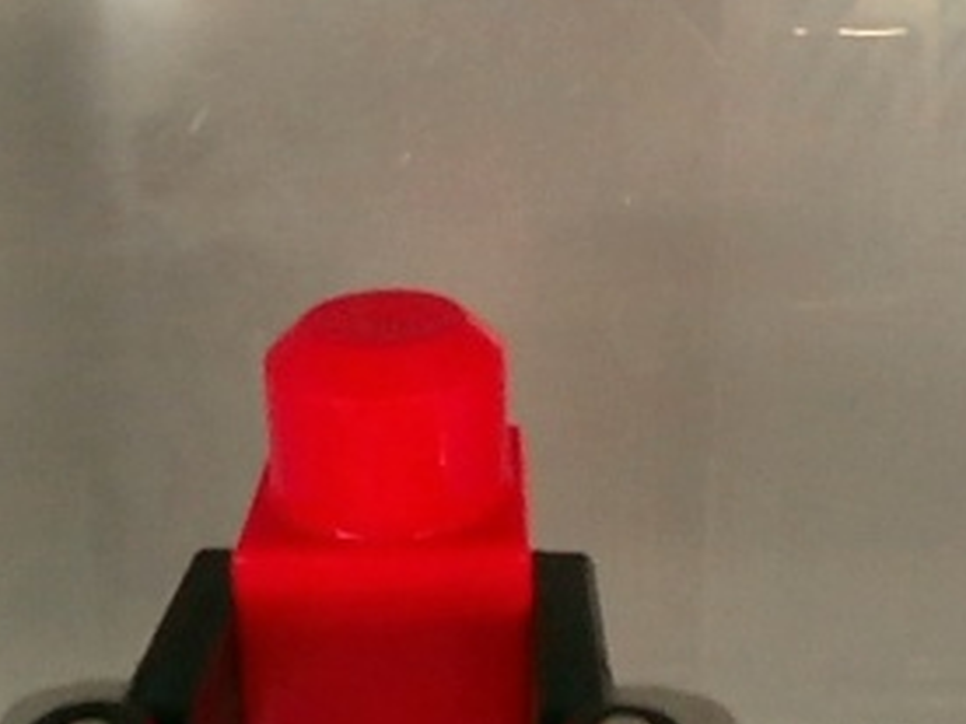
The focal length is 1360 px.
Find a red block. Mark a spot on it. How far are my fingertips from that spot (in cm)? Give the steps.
Where the fingertips would meet: pixel (387, 685), depth ≈ 16.4 cm
Red block: pixel (386, 634), depth ≈ 13.9 cm
Ahead = object depth - fingertip depth = 13.9 - 16.4 = -2.5 cm
Right of the fingertips ≈ 0.1 cm
Down from the fingertips ≈ -1.5 cm
Straight-line distance = sqrt(ahead^2 + right^2 + down^2) = sqrt((-2.5)^2 + 0.1^2 + (-1.5)^2) = 2.9 cm
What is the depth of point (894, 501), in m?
0.225
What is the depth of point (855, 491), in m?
0.225
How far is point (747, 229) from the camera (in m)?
0.218
